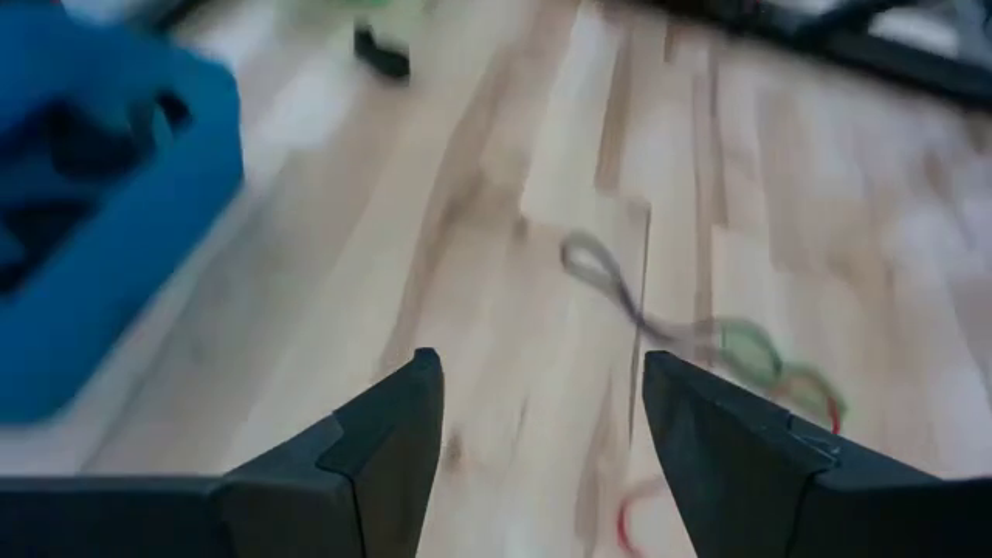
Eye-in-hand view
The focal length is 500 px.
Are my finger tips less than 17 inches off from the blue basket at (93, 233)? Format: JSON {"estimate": true}
